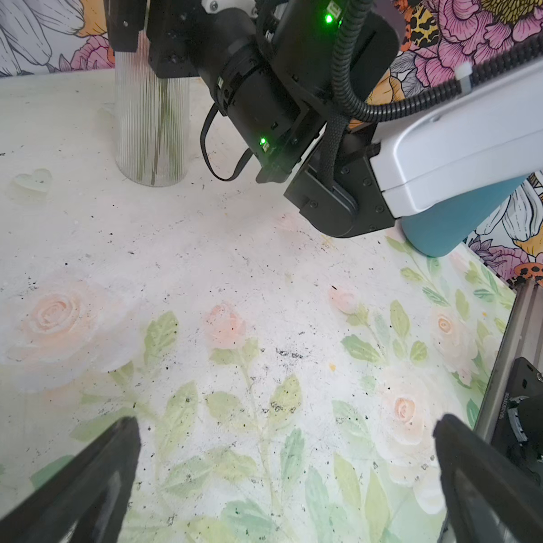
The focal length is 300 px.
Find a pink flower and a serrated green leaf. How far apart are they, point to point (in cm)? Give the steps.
Pink flower: pixel (225, 325), depth: about 32.7 cm
Serrated green leaf: pixel (177, 421), depth: about 26.5 cm
Offset across the image: about 7.2 cm
Depth offset = 32.7 - 26.5 = 6.2 cm
Total distance = sqrt(offset across the image^2 + depth offset^2) = sqrt(7.2^2 + 6.2^2) = 9.5 cm
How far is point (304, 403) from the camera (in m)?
0.31
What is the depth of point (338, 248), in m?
0.45
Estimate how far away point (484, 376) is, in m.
0.42
